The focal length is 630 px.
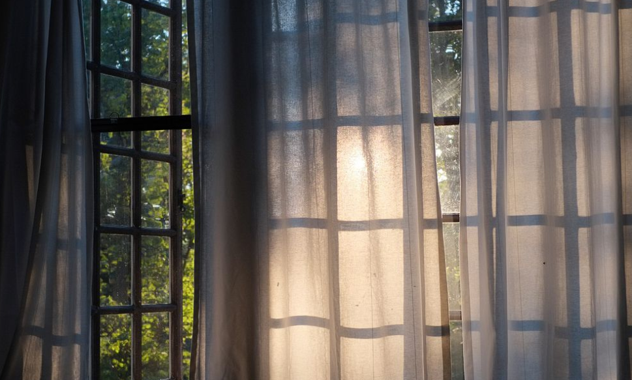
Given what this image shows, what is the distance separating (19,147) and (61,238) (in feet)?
1.37

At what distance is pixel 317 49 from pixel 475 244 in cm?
94

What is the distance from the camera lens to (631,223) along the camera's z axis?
7.21 feet

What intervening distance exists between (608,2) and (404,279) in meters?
1.23

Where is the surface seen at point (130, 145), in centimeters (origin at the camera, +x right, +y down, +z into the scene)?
(-80, -19, 272)

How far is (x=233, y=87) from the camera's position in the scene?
8.13 feet

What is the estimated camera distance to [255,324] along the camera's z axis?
94.2 inches

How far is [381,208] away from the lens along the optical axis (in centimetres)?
232

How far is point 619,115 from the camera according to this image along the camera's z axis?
7.29ft

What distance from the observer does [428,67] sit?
92.5 inches

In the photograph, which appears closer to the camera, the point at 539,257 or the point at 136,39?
the point at 539,257

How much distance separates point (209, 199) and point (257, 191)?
0.63 feet

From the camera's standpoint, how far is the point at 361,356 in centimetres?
230

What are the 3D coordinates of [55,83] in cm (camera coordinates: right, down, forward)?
(-107, -44, 260)

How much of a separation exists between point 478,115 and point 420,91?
0.23m

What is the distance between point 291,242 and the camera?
94.3 inches

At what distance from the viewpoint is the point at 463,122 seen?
2.29 meters

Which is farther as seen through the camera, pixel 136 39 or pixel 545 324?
pixel 136 39

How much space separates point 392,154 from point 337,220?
32 centimetres

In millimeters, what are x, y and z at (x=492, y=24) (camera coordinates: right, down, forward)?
(643, -605, 2307)
